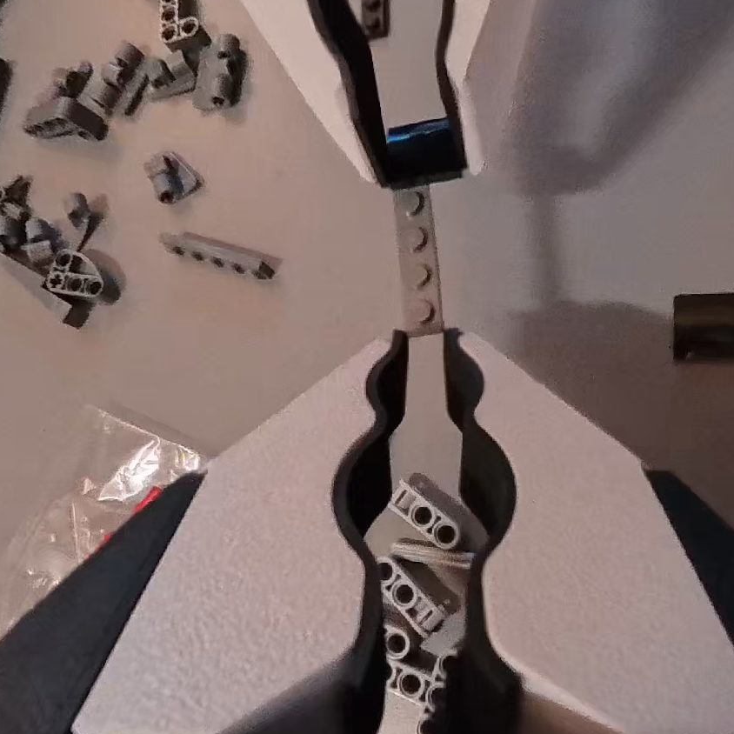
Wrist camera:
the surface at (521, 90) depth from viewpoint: 21.4 centimetres
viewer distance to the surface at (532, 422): 10.3 centimetres
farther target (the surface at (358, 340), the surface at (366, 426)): The surface at (358, 340)
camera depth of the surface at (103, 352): 24.2 centimetres
